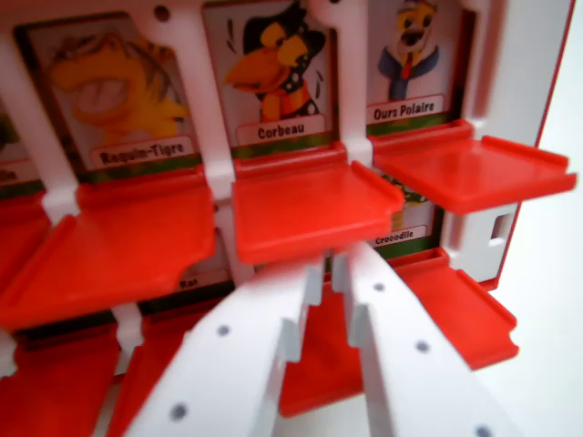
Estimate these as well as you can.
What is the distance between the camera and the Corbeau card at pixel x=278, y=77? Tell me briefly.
Approximately 6.8 centimeters.
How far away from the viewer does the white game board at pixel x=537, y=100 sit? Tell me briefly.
Close to 7.4 centimeters.
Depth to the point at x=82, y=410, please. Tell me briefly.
6.5 centimeters.
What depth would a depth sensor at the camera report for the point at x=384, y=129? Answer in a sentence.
I'd estimate 7.9 centimeters.
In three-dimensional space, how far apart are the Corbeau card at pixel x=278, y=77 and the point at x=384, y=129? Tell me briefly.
Roughly 3.0 centimeters.
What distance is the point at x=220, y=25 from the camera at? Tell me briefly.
Roughly 6.1 centimeters from the viewpoint.
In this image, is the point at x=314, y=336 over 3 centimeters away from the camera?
yes
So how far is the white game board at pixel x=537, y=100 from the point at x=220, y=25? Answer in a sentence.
I'd say 7.3 centimeters.
